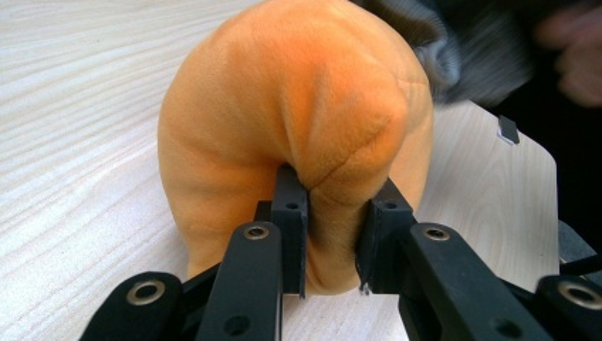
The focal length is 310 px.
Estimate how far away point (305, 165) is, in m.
0.082
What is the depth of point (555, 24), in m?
0.135
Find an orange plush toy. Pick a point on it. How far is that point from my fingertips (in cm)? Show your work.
Where the fingertips would meet: pixel (327, 191), depth ≈ 11.4 cm
Orange plush toy: pixel (300, 93), depth ≈ 7.7 cm
Forward = object depth − fingertip depth = 7.7 − 11.4 = -3.7 cm
Right of the fingertips ≈ -1.0 cm
Down from the fingertips ≈ -2.7 cm
Distance = √(forward² + right² + down²) = √((-3.7)² + (-1.0)² + (-2.7)²) = 4.7 cm
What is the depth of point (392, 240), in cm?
7.9
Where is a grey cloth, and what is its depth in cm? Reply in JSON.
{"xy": [463, 36], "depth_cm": 16.1}
